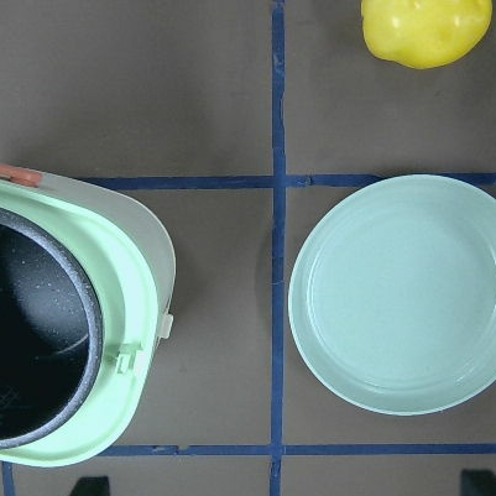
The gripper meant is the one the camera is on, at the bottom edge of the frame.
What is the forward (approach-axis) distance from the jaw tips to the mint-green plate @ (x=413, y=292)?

roughly 323 mm

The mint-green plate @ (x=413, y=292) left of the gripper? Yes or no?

no

